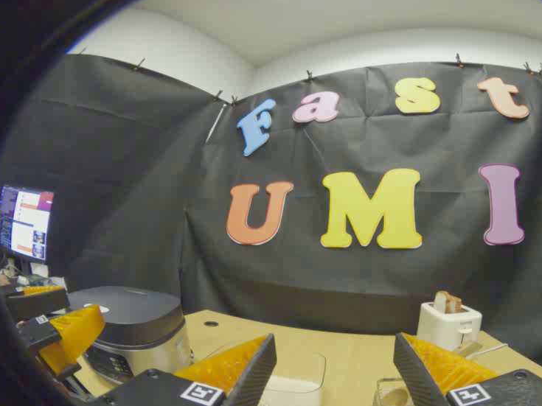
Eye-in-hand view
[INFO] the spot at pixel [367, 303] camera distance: 68.1 centimetres
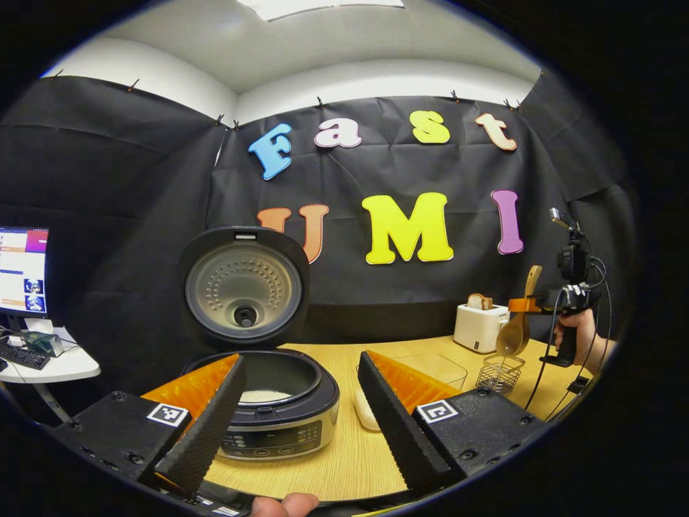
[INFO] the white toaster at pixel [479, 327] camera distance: 59.4 centimetres
